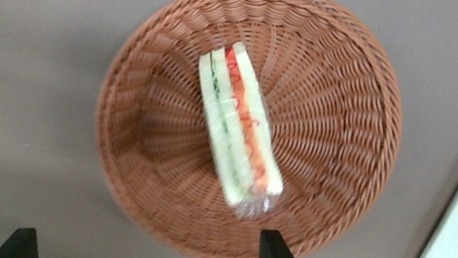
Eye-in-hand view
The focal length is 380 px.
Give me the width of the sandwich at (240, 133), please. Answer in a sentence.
My estimate is 2.0 in.
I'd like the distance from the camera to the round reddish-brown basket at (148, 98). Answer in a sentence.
I'd say 15.8 in.
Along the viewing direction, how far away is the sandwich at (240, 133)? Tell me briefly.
About 12.5 in from the camera.
